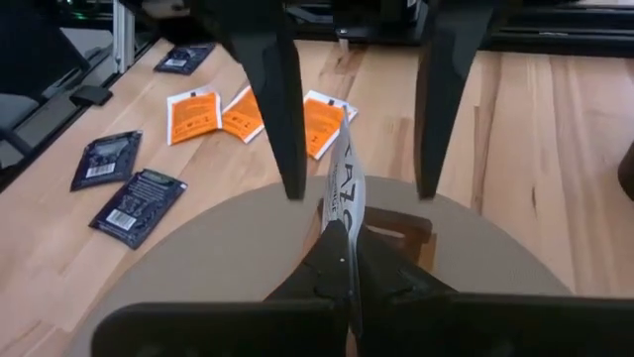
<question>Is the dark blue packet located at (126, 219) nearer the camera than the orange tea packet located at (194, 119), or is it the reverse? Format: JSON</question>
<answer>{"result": "dark blue packet"}</answer>
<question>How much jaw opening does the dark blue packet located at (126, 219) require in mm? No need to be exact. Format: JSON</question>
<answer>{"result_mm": 73}</answer>
